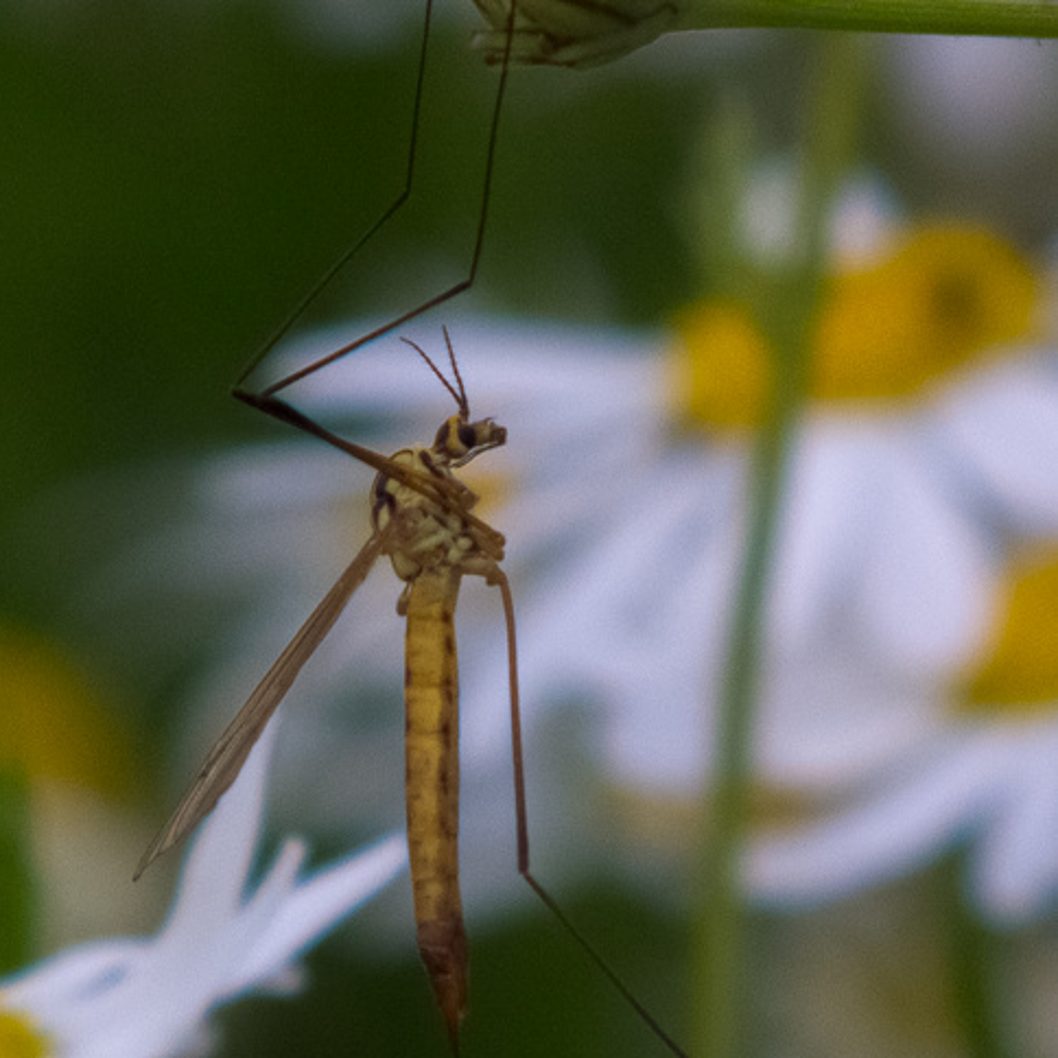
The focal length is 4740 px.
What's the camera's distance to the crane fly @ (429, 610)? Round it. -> around 17 cm
